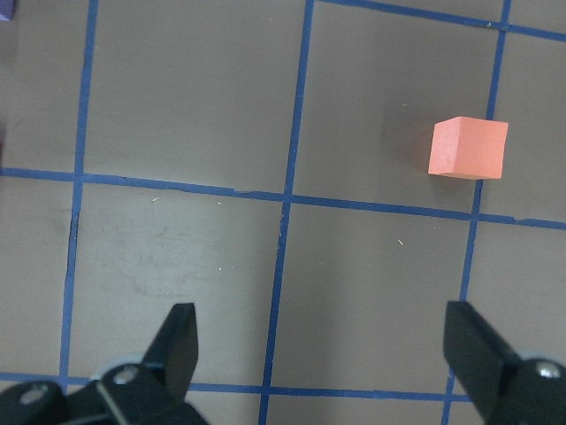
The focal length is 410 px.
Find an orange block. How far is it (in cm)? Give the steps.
Location: (469, 145)
Endpoints: (432, 143), (503, 152)
Size in the image = sqrt((503 - 432)^2 + (152 - 143)^2) = 72 px
True size: about 7.8 cm
Depth = focal length * true size / size in the image = 410 * 7.8 / 72 = 44.4 cm
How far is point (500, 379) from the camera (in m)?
0.106
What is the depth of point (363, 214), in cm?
50.4
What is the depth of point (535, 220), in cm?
53.0
